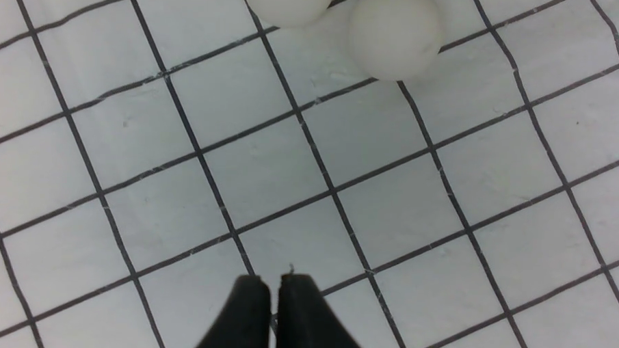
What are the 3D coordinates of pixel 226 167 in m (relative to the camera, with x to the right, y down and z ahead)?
(-0.037, -0.003, 0.269)

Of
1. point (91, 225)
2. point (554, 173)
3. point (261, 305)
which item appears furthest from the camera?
point (554, 173)

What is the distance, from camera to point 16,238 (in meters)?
0.26

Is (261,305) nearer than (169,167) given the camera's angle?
Yes

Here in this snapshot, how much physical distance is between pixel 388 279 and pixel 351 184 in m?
0.04

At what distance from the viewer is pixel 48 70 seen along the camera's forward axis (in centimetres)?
26.6

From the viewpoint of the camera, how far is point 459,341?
271mm

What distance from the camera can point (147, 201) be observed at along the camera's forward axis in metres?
0.26

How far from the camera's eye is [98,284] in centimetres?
25.9

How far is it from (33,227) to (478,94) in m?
0.20

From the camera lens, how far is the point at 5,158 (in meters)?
0.26

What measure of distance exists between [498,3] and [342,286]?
0.475ft

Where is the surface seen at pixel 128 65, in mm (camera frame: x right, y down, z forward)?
(-81, -48, 269)

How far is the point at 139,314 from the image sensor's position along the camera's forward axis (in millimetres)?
260

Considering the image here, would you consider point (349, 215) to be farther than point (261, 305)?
Yes

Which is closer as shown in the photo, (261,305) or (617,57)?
(261,305)

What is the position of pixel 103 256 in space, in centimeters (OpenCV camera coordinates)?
(-8.8, 3.6, 26.0)

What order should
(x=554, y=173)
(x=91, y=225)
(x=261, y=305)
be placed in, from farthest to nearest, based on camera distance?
1. (x=554, y=173)
2. (x=91, y=225)
3. (x=261, y=305)

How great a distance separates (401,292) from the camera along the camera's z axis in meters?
0.27

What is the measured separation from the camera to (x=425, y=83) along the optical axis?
28.0 centimetres

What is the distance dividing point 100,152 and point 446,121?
153 mm

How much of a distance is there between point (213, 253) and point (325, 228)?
0.163ft

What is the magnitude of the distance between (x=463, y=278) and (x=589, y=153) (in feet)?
0.26
